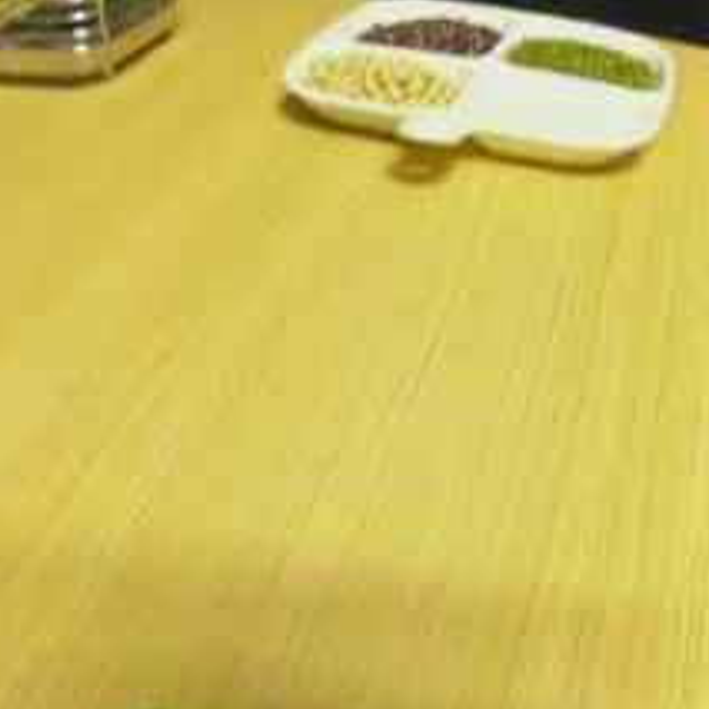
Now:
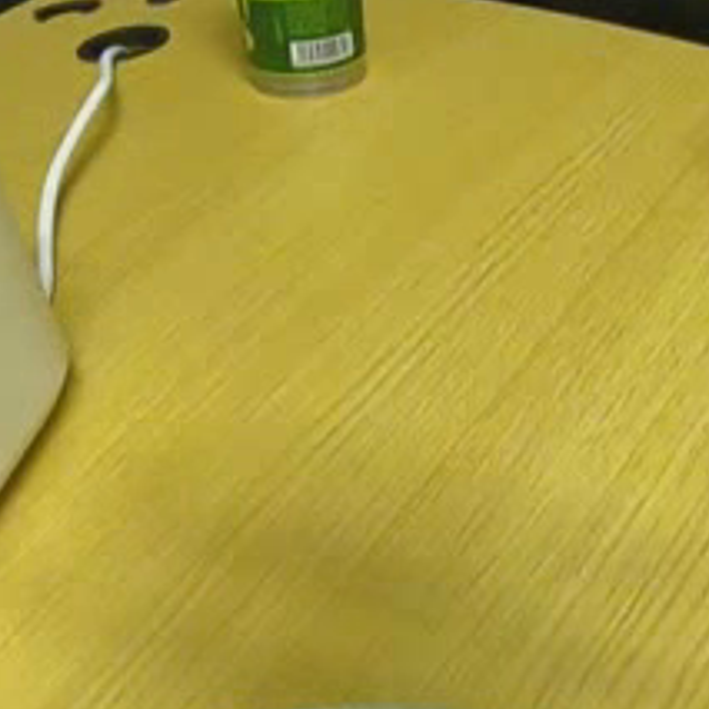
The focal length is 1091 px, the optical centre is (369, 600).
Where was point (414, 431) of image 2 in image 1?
out of view
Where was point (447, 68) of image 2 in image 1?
out of view
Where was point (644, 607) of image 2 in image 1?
out of view
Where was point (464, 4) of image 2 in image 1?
out of view
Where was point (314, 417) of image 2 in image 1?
out of view
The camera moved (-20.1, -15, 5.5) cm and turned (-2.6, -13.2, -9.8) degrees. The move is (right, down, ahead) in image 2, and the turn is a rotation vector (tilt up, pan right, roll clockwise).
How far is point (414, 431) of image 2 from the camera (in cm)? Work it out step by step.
In image 1: out of view, so can't triangulate
Estimated depth ≈ 33.7 cm
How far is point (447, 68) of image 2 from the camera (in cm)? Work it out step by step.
In image 1: out of view, so can't triangulate
Estimated depth ≈ 51.2 cm
